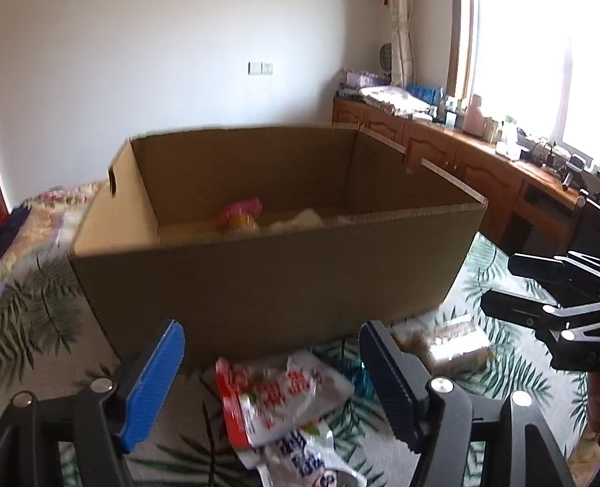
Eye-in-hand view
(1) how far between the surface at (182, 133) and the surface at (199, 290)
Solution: 23.5 cm
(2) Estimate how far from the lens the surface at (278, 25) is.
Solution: 162.9 cm
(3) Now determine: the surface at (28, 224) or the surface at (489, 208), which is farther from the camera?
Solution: the surface at (489, 208)
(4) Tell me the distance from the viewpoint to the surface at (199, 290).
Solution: 15.8 cm
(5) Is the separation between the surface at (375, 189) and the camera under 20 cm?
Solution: no
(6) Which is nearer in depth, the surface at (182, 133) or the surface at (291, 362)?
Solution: the surface at (291, 362)
